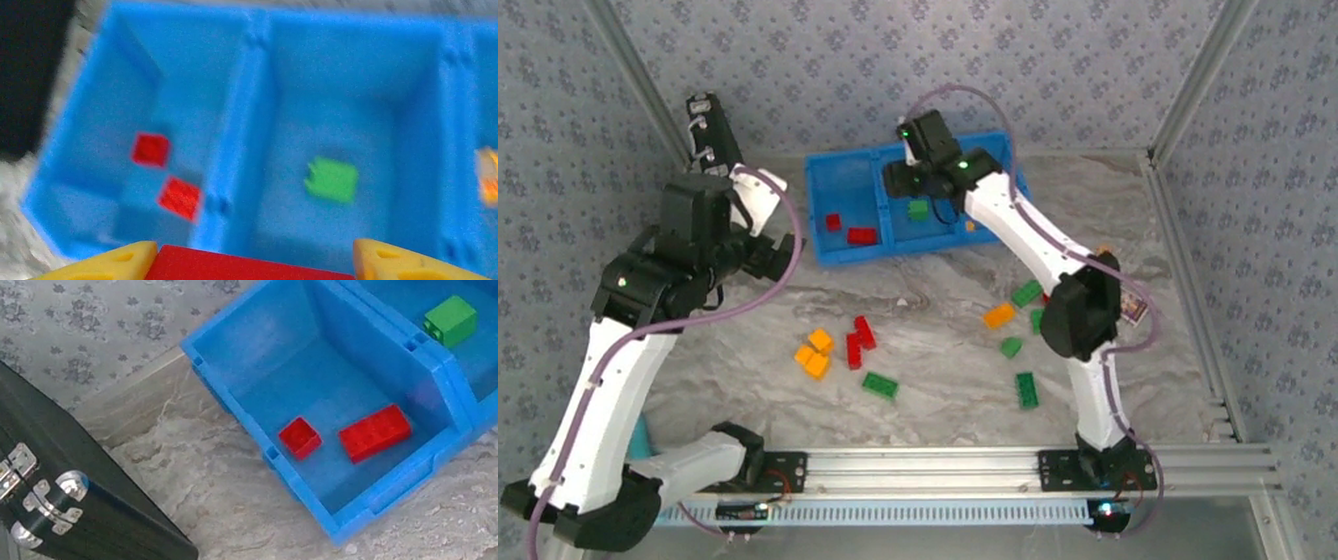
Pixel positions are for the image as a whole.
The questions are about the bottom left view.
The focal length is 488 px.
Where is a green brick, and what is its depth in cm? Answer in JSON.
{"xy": [450, 320], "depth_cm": 47.8}
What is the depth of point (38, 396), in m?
0.532
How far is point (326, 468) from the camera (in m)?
0.495
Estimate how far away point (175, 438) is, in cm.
58.8
